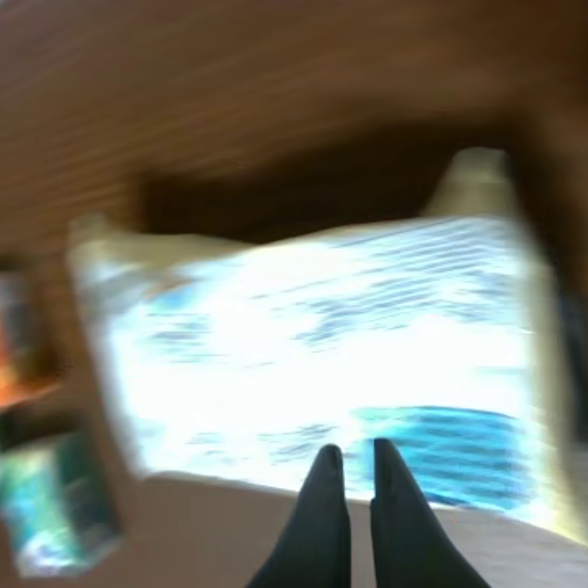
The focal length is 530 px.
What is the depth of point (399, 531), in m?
0.064
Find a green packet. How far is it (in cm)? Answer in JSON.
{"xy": [51, 498], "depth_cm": 29.7}
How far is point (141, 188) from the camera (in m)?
0.268
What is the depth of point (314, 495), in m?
0.073
